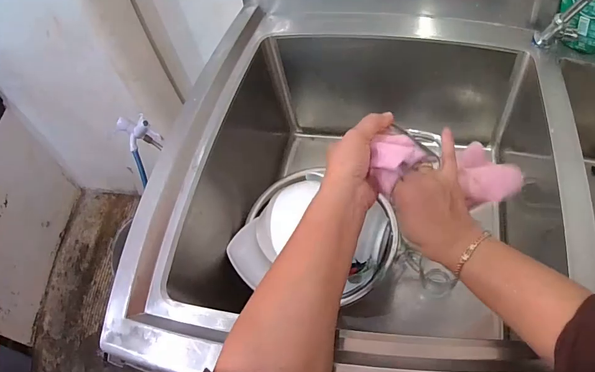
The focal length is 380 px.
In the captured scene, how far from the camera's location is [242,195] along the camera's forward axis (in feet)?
2.422

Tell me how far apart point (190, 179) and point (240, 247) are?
0.158 m

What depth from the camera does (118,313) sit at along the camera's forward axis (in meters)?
0.437

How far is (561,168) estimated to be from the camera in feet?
1.400

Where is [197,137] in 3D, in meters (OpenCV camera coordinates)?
(-0.156, -0.073, 0.571)

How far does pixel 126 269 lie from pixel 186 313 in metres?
0.101

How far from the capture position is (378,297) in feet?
2.333

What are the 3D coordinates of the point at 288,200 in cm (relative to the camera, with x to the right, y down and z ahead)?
(-1.5, 2.4, 63.7)

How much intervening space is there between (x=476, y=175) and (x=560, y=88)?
0.852ft

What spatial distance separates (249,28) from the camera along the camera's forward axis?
70.7 centimetres

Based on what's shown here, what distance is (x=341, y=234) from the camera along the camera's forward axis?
1.240ft

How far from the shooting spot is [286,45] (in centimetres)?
86.8

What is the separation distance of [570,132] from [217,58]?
0.600 m

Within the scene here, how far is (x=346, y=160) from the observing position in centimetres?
39.9

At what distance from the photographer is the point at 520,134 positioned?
74.2 centimetres

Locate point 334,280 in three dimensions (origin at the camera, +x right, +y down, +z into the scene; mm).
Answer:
(34, 89, 357)
